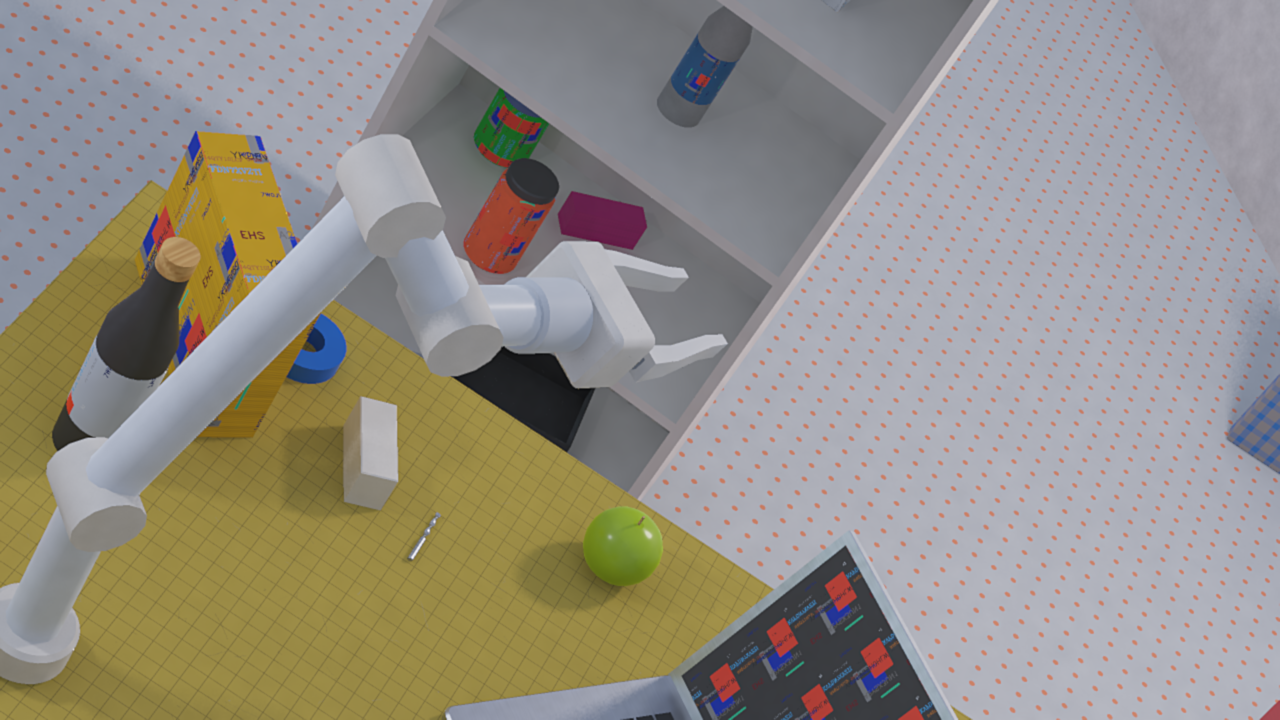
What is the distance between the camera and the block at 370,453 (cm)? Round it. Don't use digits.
two hundred thirty-two centimetres

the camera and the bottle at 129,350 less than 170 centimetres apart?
no

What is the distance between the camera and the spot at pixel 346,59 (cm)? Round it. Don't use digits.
four hundred eighteen centimetres

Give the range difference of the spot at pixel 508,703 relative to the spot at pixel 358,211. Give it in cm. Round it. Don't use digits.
forty-four centimetres

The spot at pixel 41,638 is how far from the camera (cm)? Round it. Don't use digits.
two hundred five centimetres

